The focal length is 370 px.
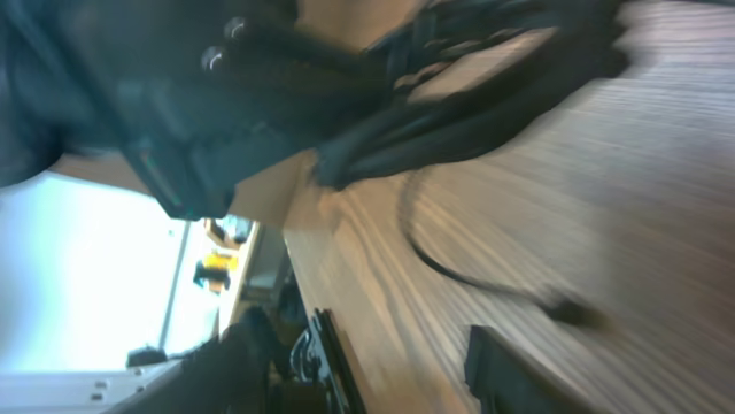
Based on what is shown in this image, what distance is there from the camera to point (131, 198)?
9.007 ft

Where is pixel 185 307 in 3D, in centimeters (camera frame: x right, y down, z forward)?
(-143.1, 81.4, 297.3)

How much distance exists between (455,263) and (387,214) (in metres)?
0.137

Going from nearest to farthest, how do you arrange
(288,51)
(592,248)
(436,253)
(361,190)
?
(288,51) → (592,248) → (436,253) → (361,190)

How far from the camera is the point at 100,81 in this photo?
0.372 feet

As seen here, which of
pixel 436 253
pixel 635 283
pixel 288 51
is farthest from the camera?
pixel 436 253

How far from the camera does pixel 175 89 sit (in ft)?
0.366

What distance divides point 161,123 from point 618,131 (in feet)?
0.725

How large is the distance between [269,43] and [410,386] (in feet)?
0.955

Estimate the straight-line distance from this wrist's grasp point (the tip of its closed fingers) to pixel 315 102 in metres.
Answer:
0.076

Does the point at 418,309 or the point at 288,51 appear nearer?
the point at 288,51

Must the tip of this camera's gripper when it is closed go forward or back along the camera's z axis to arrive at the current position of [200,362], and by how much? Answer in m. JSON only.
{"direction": "back", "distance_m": 0.025}

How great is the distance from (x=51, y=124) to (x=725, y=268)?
26.6 cm

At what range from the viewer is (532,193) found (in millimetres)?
245

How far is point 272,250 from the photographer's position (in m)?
2.171

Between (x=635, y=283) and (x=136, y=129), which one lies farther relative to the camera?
(x=635, y=283)

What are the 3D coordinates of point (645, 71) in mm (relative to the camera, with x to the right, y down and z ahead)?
(149, -71, 195)

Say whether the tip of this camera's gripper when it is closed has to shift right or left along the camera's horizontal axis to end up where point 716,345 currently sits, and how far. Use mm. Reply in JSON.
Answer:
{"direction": "right", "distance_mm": 140}

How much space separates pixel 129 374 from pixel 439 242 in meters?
0.298

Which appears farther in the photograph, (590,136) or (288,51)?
(590,136)

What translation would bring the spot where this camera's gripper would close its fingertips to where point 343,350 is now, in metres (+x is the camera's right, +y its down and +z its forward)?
(-0.024, 0.137, 0.350)

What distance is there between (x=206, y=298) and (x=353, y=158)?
3.224m

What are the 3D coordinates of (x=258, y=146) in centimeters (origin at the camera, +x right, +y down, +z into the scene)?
(-3.7, -2.1, 13.2)

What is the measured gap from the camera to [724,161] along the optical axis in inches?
6.20

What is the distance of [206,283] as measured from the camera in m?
2.400

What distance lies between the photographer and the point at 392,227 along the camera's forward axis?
0.405 metres

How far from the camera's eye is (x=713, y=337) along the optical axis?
148 mm
